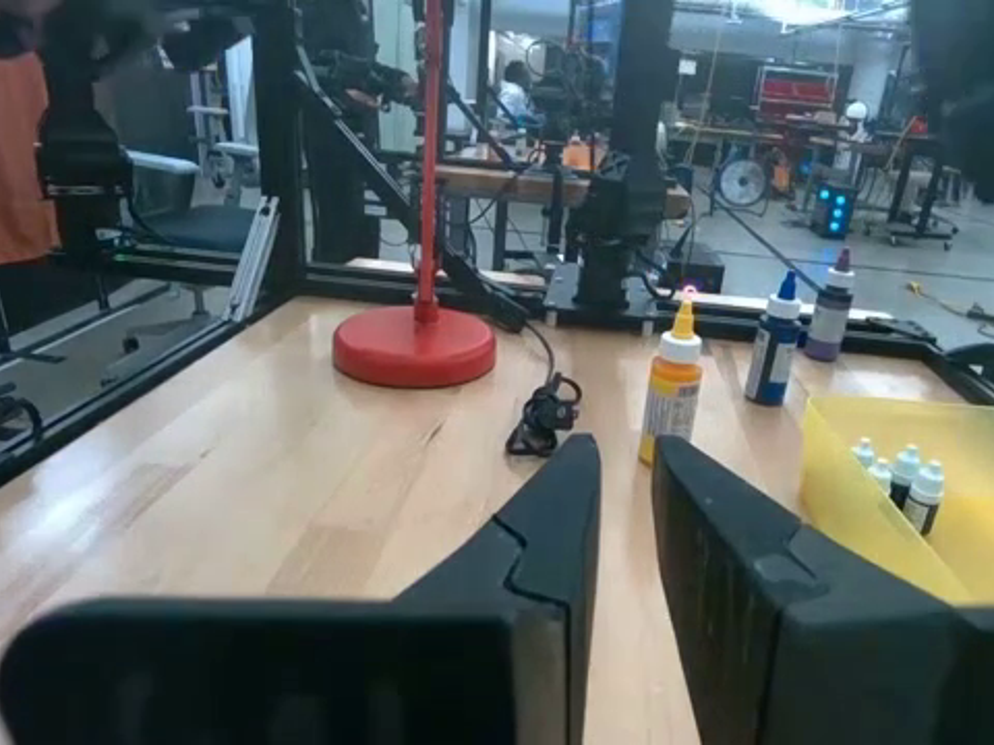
After trading the spots of the orange bottle at (676, 365) and the white cap at (928, 485), which way would the white cap at (928, 485) have moved in the picture, right or left?
left
If the orange bottle at (676, 365) and the white cap at (928, 485) traded places in a tray, with the white cap at (928, 485) moving to where the orange bottle at (676, 365) is, which way in the image would the white cap at (928, 485) move, left or right?
left
With y pointing up, when moving the mouse from the white cap at (928, 485) to the orange bottle at (676, 365), is the vertical offset negative or positive?
positive
